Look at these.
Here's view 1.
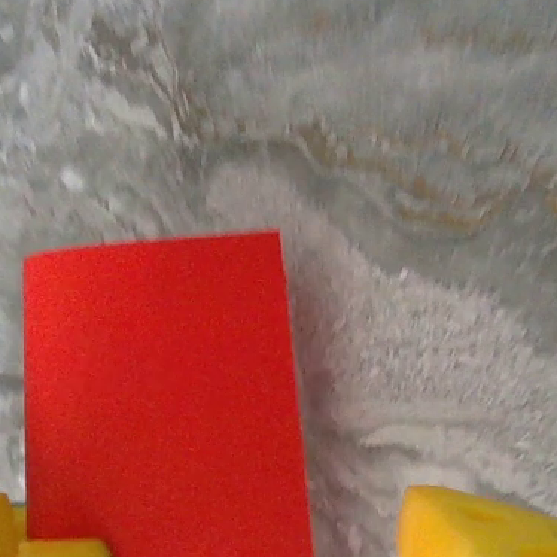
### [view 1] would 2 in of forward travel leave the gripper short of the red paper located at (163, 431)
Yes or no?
Yes.

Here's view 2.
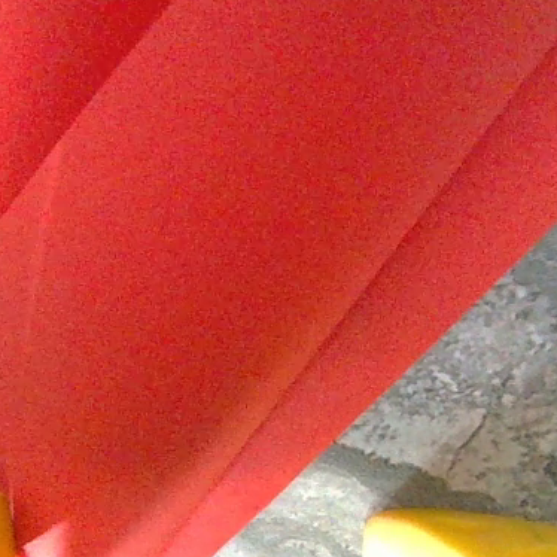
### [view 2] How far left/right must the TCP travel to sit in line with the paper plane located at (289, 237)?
Right by 0.4 in.

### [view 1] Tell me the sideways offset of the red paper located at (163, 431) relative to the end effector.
Left by 0.5 in.

